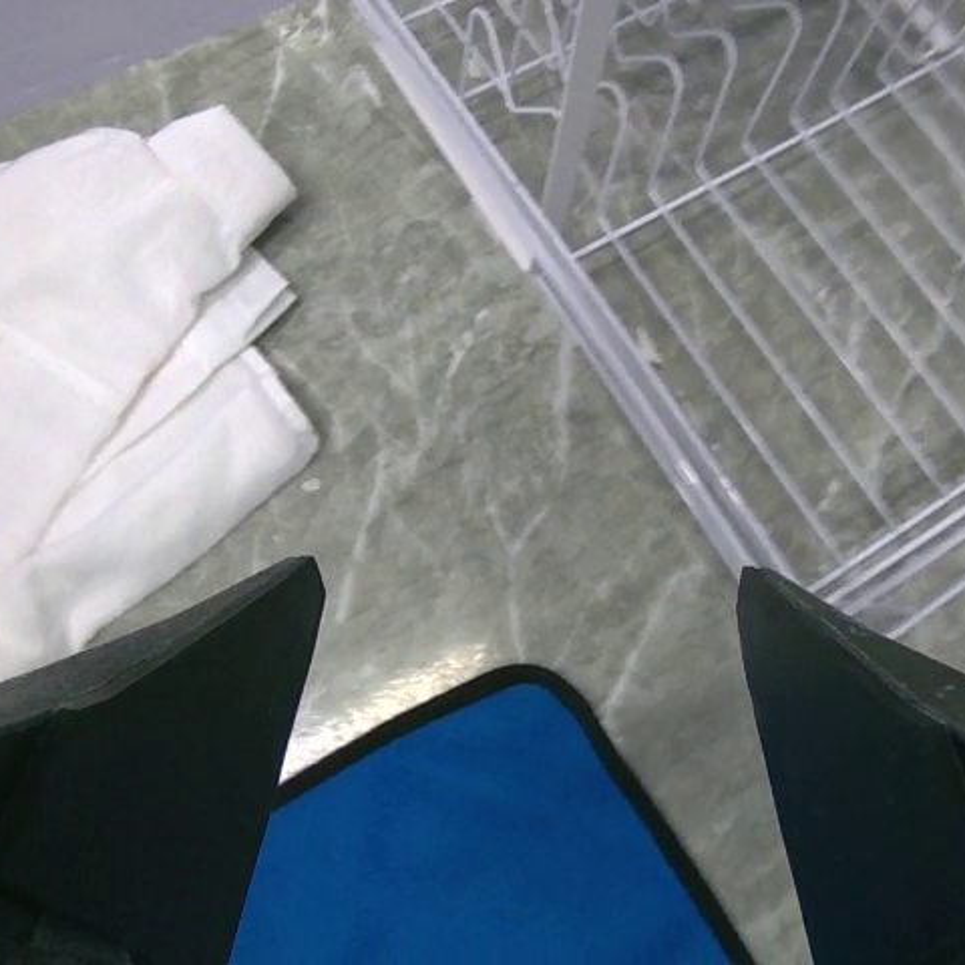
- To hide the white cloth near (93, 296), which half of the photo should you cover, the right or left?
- Left.
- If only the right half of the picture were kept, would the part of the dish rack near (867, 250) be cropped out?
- No.
